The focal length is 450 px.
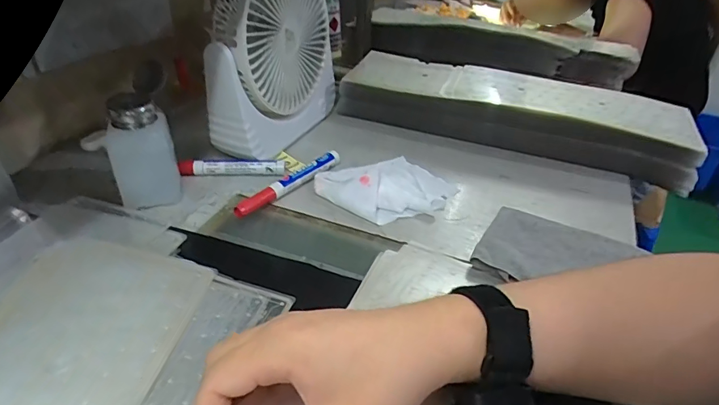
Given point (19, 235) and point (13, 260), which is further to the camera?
point (19, 235)

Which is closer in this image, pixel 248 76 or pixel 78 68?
pixel 248 76

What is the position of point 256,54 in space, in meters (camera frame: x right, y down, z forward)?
(-0.103, -0.147, 0.446)

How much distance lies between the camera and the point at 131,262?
35.3cm

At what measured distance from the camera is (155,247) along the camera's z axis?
373 millimetres

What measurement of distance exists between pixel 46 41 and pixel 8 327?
0.388 meters

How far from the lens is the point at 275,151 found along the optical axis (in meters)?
0.525

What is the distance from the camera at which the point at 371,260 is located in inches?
15.50

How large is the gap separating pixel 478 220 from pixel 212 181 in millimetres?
286

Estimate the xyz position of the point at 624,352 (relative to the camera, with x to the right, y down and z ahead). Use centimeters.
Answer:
(14.9, 8.4, 25.1)

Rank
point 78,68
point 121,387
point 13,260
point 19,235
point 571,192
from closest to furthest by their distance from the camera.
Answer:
1. point 121,387
2. point 13,260
3. point 19,235
4. point 571,192
5. point 78,68

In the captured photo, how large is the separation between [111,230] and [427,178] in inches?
12.40

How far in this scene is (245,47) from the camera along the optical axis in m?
0.437

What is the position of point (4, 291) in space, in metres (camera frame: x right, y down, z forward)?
(-0.255, 0.064, 0.322)

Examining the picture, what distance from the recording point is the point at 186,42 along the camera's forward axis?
688 millimetres

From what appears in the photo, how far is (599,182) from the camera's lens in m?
0.516

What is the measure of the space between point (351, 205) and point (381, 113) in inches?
8.13

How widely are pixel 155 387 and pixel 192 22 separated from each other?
574 mm

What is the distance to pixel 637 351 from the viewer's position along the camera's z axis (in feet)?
0.822

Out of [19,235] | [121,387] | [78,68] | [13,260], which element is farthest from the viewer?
[78,68]

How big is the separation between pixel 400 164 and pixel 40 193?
379 millimetres

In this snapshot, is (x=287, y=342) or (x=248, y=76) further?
(x=248, y=76)

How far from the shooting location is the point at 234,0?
0.444 m
